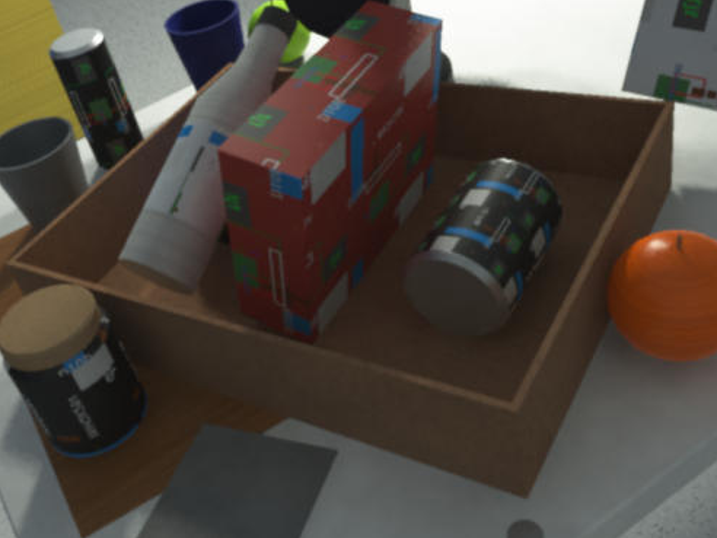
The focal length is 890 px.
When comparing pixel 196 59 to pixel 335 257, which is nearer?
pixel 335 257

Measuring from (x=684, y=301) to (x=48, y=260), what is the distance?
455 millimetres

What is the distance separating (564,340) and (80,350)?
0.289 meters

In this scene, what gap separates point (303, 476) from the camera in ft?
1.792

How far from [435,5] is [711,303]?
601 mm

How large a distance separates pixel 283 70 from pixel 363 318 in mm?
276

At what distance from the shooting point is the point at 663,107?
0.647 m

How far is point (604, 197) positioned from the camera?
694 millimetres

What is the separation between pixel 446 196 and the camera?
2.402 ft

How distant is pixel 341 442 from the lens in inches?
22.26

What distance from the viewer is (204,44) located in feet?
2.824

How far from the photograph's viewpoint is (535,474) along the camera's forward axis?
1.691 ft

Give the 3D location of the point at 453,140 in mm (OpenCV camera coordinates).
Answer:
(80, -108, 758)

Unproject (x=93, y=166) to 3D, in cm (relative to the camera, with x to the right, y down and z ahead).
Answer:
(-27.0, -10.4, 88.9)

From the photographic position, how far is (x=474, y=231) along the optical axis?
1.889 feet
